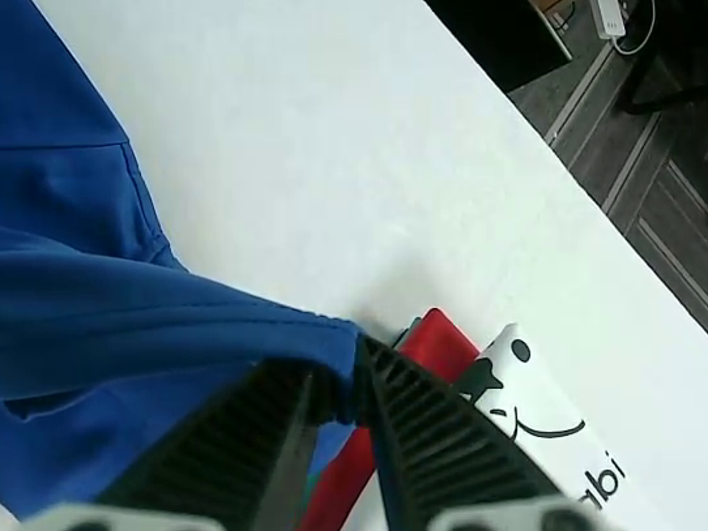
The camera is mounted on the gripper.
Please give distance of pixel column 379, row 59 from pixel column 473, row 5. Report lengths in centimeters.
76.4 cm
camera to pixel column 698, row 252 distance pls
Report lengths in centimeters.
166.7 cm
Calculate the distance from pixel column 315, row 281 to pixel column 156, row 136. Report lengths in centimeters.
10.8 cm
